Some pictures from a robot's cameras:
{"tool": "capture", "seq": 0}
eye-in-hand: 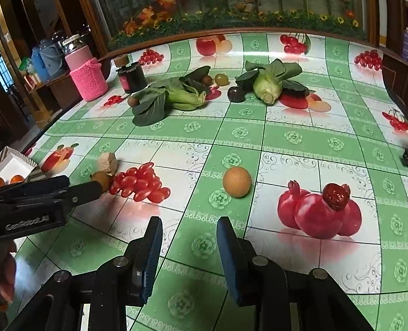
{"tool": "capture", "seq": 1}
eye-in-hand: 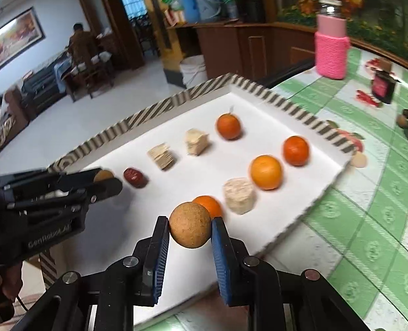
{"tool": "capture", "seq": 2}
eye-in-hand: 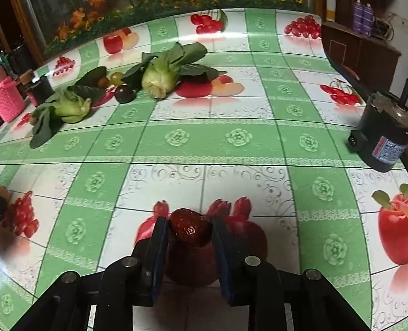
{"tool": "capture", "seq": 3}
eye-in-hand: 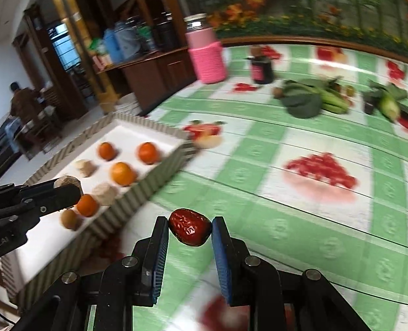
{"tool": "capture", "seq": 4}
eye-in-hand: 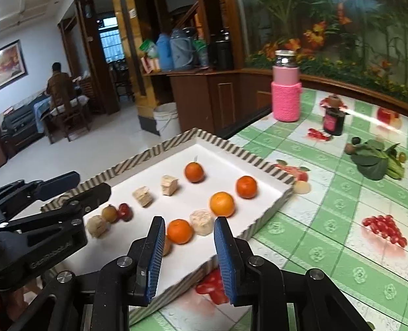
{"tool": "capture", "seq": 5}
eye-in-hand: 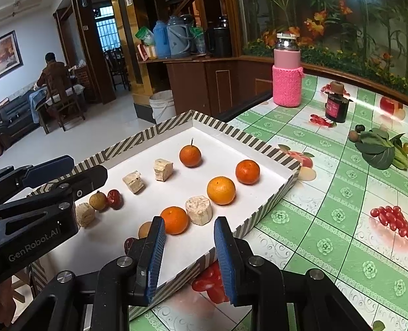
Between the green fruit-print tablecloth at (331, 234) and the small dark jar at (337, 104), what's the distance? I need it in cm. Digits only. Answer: 32.6
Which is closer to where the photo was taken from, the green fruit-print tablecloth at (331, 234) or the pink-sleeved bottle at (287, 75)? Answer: green fruit-print tablecloth
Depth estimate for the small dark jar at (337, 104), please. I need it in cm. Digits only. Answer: 37.9
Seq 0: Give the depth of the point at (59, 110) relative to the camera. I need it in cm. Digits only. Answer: 170.3
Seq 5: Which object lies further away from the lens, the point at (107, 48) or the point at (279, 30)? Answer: point at (107, 48)
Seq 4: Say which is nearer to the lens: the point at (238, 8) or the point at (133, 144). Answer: point at (238, 8)
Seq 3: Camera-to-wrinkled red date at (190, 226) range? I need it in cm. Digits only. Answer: 11.1
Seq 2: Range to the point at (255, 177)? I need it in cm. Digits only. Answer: 15.4
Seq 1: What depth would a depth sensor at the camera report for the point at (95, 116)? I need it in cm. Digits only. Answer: 214.0
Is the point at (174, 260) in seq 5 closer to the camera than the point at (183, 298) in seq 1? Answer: nope
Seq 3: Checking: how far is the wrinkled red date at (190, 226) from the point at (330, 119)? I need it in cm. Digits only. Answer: 30.0
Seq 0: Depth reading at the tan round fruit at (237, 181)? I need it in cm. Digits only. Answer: 17.3
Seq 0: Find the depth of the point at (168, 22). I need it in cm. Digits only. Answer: 102.2
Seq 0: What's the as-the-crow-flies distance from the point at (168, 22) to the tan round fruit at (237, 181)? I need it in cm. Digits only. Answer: 126.3
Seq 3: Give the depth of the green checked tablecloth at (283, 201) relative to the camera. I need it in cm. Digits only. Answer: 20.1
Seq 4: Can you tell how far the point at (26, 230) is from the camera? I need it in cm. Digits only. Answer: 9.2
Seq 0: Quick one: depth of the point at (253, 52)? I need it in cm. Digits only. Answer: 40.7
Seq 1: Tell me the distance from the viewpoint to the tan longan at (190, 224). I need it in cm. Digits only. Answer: 10.7
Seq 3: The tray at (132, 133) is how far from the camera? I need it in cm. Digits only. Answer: 36.6
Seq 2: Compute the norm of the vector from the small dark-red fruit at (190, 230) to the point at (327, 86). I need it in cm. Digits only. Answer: 28.3
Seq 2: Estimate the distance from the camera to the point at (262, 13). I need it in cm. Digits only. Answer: 29.2
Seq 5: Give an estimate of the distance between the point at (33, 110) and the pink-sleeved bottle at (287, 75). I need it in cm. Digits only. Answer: 371.1
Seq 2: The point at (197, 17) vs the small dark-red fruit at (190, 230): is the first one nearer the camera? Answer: nope
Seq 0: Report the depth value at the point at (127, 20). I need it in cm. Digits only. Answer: 104.5
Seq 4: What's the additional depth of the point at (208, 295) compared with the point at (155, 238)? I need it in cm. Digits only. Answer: 8.8
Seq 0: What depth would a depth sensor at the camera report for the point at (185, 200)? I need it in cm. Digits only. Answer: 19.3
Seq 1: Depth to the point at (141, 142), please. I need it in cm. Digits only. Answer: 26.6
